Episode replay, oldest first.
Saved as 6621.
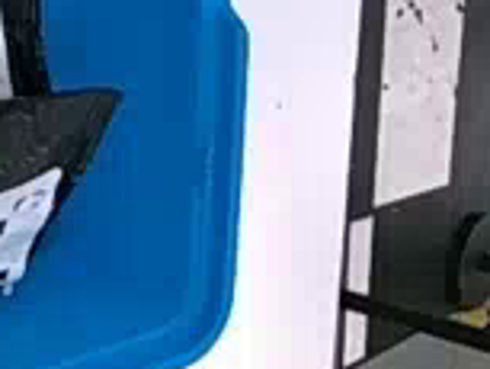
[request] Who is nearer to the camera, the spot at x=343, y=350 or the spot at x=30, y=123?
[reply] The spot at x=30, y=123, it seems.
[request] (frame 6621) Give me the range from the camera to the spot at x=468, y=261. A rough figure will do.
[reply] It's 2.3 m away.
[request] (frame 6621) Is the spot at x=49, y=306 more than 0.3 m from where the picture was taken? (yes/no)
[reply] no
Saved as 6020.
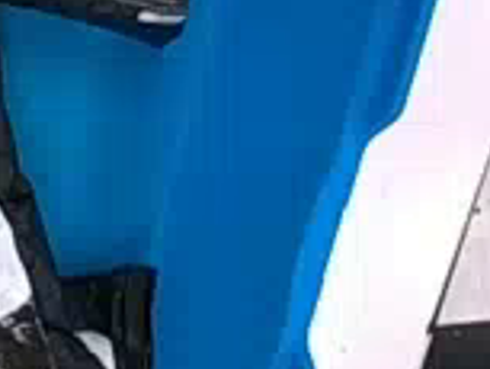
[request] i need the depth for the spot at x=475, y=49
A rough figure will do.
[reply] About 0.4 m from the camera.
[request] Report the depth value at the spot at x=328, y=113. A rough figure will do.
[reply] Close to 0.2 m.
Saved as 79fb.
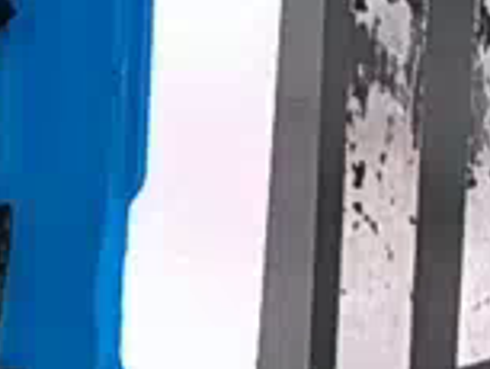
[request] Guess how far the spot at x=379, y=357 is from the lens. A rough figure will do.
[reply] Somewhere near 2.1 m.
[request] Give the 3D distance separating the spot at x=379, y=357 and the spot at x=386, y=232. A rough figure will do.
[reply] roughly 0.4 m
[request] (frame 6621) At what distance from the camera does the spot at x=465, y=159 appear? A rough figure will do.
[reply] I'd say 2.3 m.
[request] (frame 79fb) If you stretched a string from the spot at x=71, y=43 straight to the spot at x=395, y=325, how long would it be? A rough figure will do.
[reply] My estimate is 2.0 m.
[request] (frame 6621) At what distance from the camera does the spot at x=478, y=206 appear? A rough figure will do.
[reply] Somewhere near 2.4 m.
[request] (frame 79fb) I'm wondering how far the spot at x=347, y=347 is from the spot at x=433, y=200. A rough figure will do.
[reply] Roughly 0.6 m.
